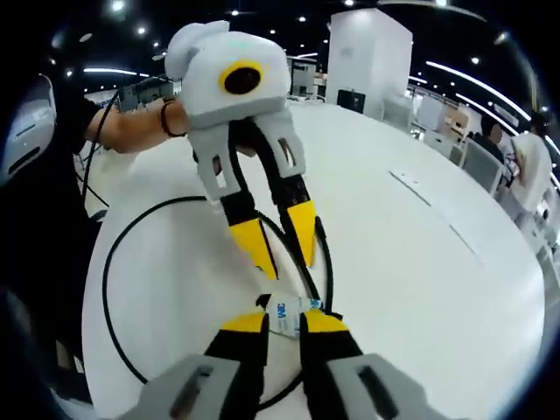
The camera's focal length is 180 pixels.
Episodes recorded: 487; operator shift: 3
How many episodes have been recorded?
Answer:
487 episodes have been recorded.
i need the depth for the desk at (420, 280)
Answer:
The depth of the desk at (420, 280) is 16.0 cm.
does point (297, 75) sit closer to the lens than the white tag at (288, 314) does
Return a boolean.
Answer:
False
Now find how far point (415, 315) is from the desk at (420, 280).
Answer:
Measured point to point, the desk at (420, 280) and point (415, 315) are 4.6 cm apart.
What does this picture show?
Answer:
It shows two yellow-tipped grippers working around a black cable and a small white tag on a white table.
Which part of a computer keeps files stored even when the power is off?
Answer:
The storage drive
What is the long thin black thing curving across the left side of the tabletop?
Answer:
A black cable
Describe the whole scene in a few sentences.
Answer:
Two grippers with yellow-tipped black fingers meet over a white table, where a black cable lies in a loop and a small white piece with 3M lettering sits between the lower fingers. A person in dark clothing stands at the left with an arm reaching toward the upper gripper. Behind them is a large room with a dark ceiling, bright lights and more desks and chairs.
